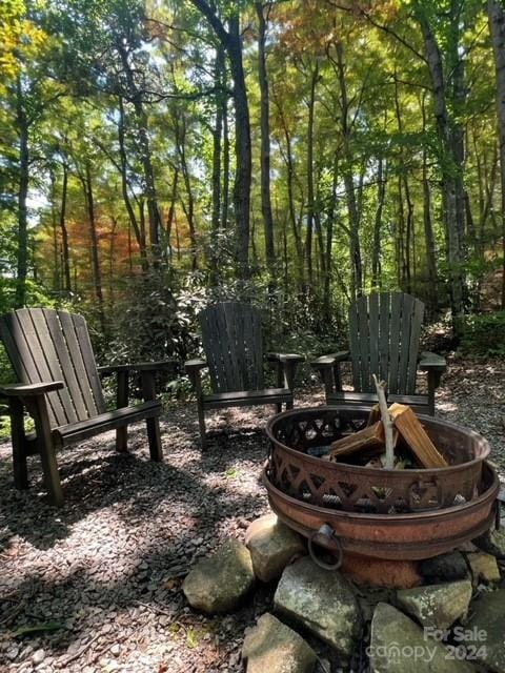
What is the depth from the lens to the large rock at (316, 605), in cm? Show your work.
Edge pixels: (280, 577), (360, 632)
True span parallel to the image plane: about 29.3 cm
Span in pixels = sqrt((360 - 280)^2 + (632 - 577)^2) = 97 px
Focal length: about 360 px
Depth = focal length * true span / span in pixels = 360 * 29.3 / 97 = 108.7 cm
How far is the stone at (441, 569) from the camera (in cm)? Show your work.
Edge pixels: (420, 577), (467, 562)
True span parallel to the image plane: about 15.5 cm
Span in pixels = sqrt((467 - 420)^2 + (577 - 562)^2) = 49 px
Depth = focal length * true span / span in pixels = 360 * 15.5 / 49 = 113.9 cm
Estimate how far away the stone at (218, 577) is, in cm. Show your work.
Edge pixels: (187, 601), (251, 558)
True span parallel to the image plane: about 26.6 cm
Span in pixels = sqrt((251 - 187)^2 + (601 - 558)^2) = 77 px
Depth = focal length * true span / span in pixels = 360 * 26.6 / 77 = 124.4 cm
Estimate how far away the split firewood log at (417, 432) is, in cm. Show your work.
Edge pixels: (394, 403), (436, 469)
True span parallel to the image plane: about 28.8 cm
Span in pixels = sqrt((436 - 394)^2 + (469 - 403)^2) = 78 px
Depth = focal length * true span / span in pixels = 360 * 28.8 / 78 = 132.9 cm
